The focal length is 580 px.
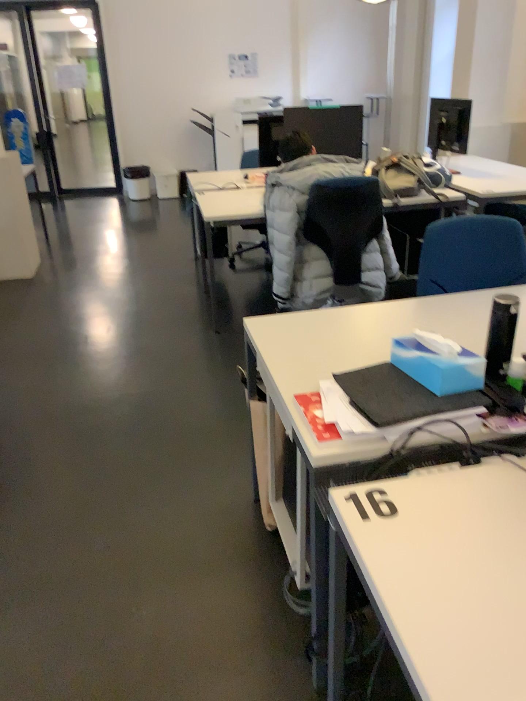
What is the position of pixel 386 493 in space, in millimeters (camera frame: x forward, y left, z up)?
(1085, -232, -279)

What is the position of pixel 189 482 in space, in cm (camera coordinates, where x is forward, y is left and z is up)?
(231, 29, -55)

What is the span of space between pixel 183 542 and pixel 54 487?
2.09 feet

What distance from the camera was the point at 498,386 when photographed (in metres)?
1.30

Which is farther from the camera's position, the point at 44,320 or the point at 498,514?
the point at 44,320

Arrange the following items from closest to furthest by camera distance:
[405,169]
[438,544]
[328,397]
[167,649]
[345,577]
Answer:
[438,544], [345,577], [328,397], [167,649], [405,169]

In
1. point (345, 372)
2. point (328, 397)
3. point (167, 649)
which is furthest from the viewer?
point (167, 649)

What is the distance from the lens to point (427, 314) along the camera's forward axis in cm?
184

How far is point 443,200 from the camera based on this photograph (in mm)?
3758

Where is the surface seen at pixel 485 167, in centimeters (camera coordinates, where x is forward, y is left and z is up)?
(440, -168, 133)

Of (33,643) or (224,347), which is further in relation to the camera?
(224,347)

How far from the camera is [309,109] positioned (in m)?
3.94

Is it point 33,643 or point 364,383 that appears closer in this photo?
point 364,383

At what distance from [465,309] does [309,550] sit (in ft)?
3.07

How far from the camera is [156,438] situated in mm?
2605

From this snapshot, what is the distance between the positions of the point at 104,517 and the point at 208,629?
65 cm

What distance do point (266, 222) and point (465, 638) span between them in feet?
8.81

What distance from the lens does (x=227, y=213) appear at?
3.52 m

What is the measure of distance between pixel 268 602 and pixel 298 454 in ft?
1.99

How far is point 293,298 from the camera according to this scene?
3305 mm

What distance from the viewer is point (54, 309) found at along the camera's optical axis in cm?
415

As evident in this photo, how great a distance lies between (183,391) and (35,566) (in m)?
1.22

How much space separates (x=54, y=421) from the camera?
2.77 metres
